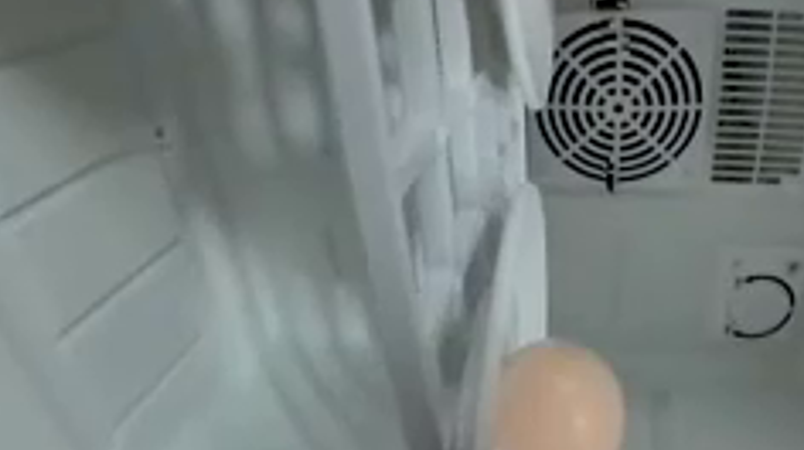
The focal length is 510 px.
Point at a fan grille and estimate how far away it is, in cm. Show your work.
Position in the image: (625, 103)
Opposite edges: (604, 181), (646, 23)
Span in the image = √((646 - 604)² + (181 - 23)²) = 163 px
True span ≈ 7.8 cm
Distance = focal length · true span / span in the image = 510 · 7.8 / 163 = 24.4 cm
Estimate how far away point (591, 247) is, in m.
0.278
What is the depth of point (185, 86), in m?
0.268
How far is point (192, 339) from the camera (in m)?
0.289
